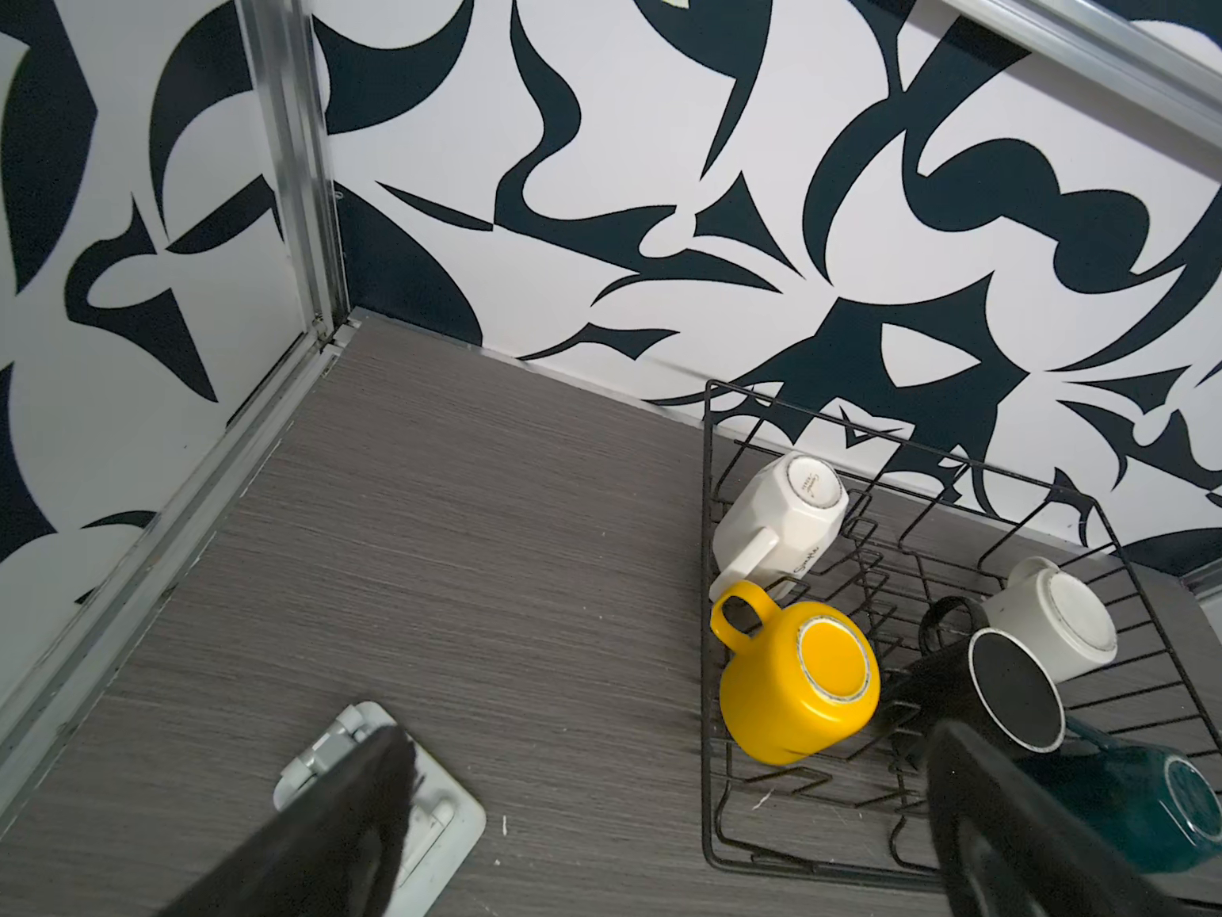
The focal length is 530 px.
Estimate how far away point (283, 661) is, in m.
0.347
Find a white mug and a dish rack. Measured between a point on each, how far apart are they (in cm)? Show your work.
White mug: pixel (780, 526), depth ≈ 39.8 cm
Dish rack: pixel (827, 817), depth ≈ 40.5 cm
Gap across the image ≈ 21.3 cm
Depth gap = 40.5 - 39.8 = 0.7 cm
Distance = sqrt(gap across the image^2 + depth gap^2) = sqrt(21.3^2 + 0.7^2) = 21.3 cm
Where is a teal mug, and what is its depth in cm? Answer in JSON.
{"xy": [1139, 794], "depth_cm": 35.9}
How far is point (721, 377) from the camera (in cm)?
60.1
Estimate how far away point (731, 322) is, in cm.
55.0
